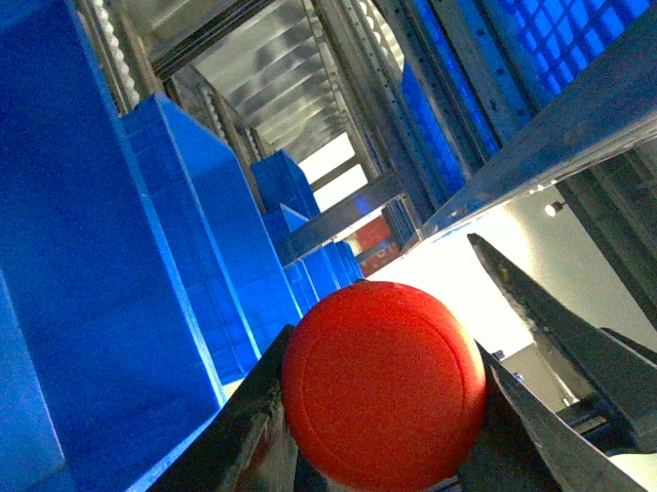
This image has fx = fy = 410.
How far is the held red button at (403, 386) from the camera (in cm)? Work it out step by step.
Physical span ≈ 3.6 cm
Edges: (281, 386), (485, 386)
Apparent span = 485 - 281 = 204 px
Distance from the camera = focal length * physical span / apparent span = 410 * 3.6 / 204 = 7.2 cm
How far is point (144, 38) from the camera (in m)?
1.081
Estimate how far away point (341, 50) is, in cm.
90.5
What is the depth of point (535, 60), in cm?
31.9
